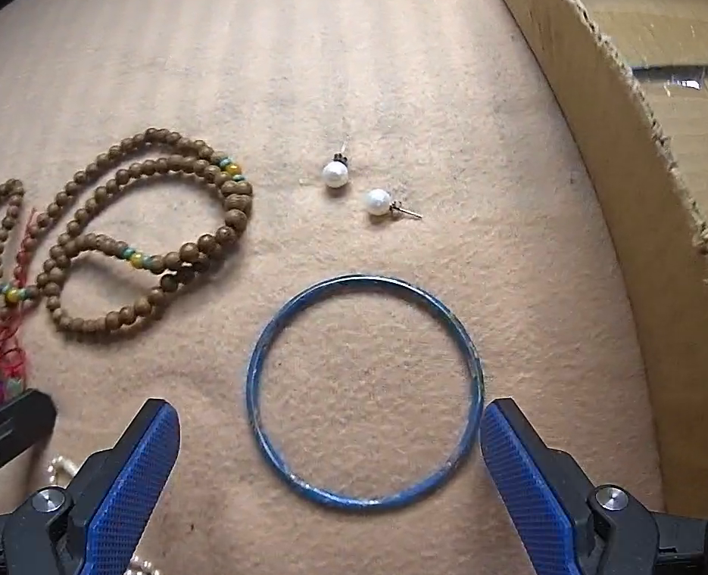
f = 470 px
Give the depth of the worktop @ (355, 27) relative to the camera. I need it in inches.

7.2

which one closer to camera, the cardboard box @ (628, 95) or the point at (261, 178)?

cardboard box @ (628, 95)

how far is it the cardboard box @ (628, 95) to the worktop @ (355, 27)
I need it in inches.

5.3

